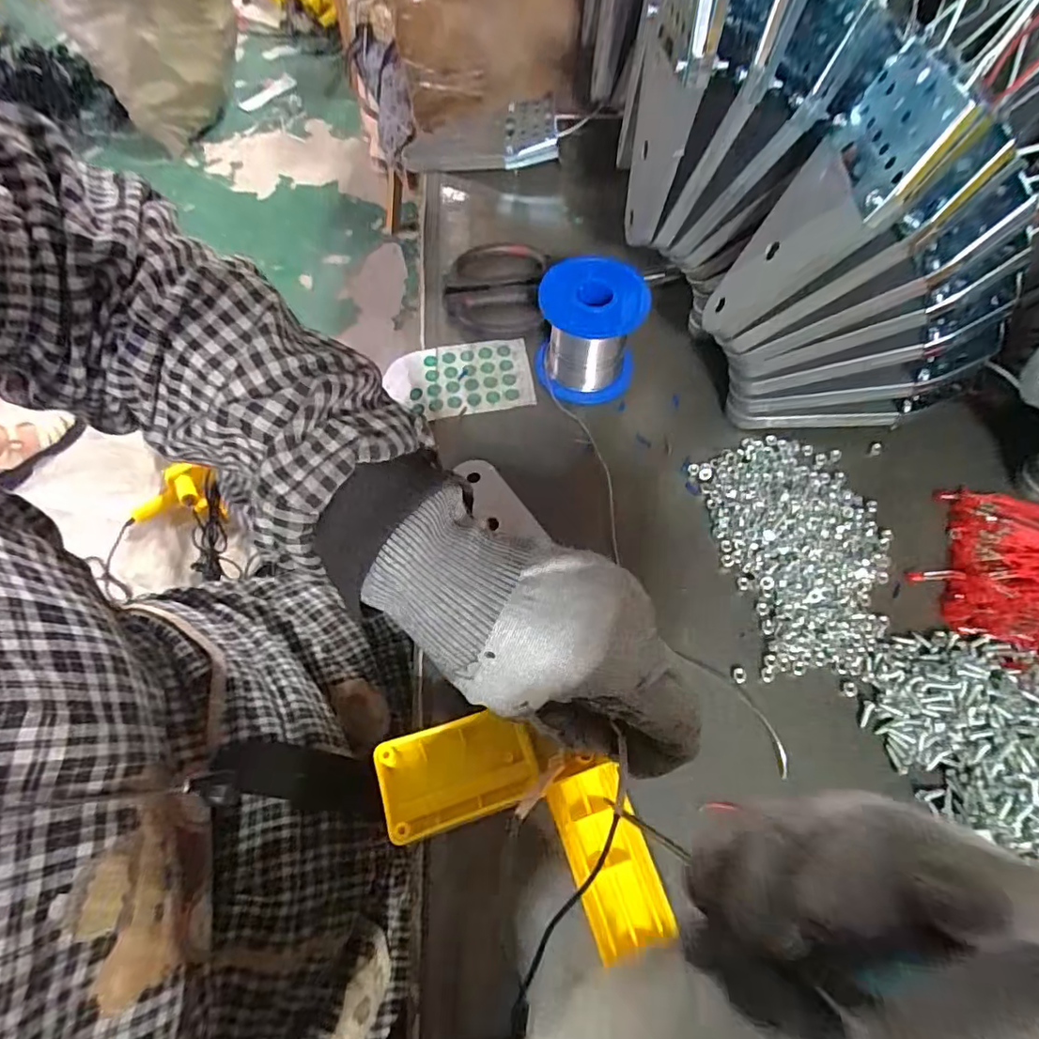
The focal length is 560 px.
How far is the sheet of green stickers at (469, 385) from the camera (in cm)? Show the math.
Opposite edges: (386, 391), (531, 369)
Physical span ≈ 10.0 cm
Span in pixels = √((531 - 386)² + (391 - 369)²) = 147 px
Depth = focal length × physical span / span in pixels = 560 × 10.0 / 147 = 38.1 cm
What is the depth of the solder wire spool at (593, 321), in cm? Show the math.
Opposite edges: (591, 256), (591, 404)
Physical span ≈ 9.5 cm
Span in pixels = 404 - 256 = 148 px
Depth = focal length × physical span / span in pixels = 560 × 9.5 / 148 = 35.9 cm
